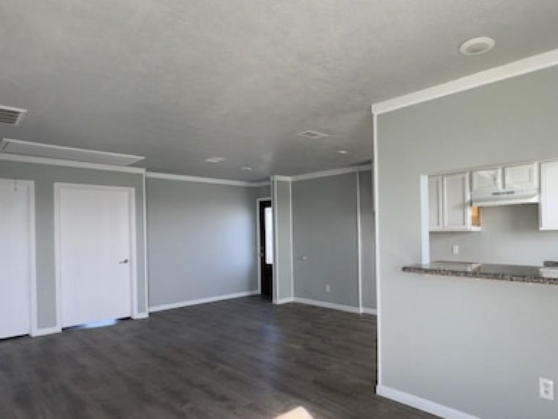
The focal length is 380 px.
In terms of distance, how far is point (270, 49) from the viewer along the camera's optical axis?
234cm

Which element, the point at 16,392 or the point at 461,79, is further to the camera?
the point at 16,392

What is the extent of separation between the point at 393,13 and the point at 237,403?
3.04 meters

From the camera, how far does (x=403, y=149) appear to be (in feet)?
9.73

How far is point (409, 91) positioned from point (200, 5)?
5.38 feet

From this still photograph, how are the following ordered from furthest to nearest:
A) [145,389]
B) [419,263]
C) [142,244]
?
1. [142,244]
2. [145,389]
3. [419,263]

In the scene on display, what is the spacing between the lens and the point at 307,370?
149 inches

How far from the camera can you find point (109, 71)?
2.78 m

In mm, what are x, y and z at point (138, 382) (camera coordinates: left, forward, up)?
(1291, 3849, -1660)

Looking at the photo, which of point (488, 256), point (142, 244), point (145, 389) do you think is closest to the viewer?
point (145, 389)

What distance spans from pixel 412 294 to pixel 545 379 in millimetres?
1061

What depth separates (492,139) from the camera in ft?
7.81

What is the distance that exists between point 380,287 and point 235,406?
1535 mm

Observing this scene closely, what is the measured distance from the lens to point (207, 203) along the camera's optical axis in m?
7.91

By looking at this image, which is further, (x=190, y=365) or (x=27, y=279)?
(x=27, y=279)

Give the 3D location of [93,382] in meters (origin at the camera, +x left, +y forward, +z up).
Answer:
(1.71, 3.93, -1.66)

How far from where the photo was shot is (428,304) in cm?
273

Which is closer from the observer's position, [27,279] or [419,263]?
[419,263]

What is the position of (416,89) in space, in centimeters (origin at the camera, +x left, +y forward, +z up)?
(-106, 281, 91)

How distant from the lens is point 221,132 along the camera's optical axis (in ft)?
14.2

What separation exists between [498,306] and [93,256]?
5854 millimetres

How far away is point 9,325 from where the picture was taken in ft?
18.8

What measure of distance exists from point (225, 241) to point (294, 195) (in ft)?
5.70
